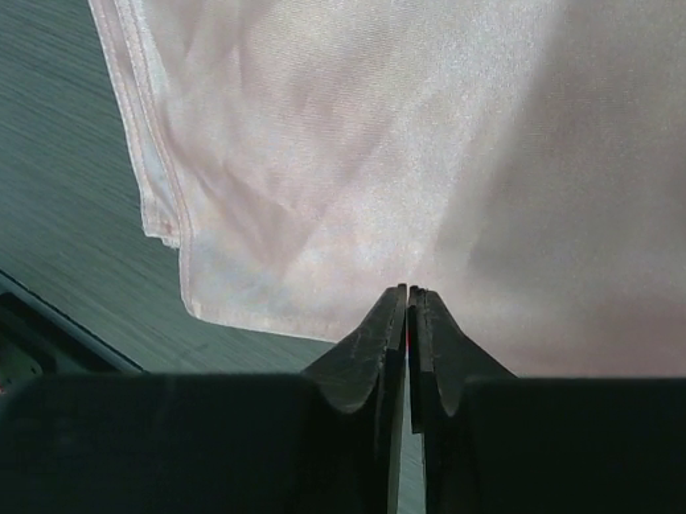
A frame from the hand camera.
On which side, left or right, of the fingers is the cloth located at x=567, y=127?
right
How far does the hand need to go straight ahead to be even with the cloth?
~2.9 centimeters
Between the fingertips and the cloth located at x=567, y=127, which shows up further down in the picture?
the fingertips
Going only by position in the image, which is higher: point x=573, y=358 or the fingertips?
the fingertips
